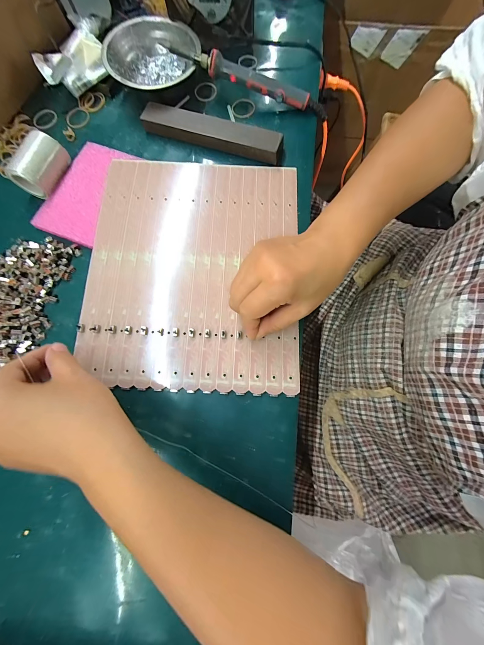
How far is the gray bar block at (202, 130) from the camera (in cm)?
32.2
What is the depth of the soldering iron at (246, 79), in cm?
32.1
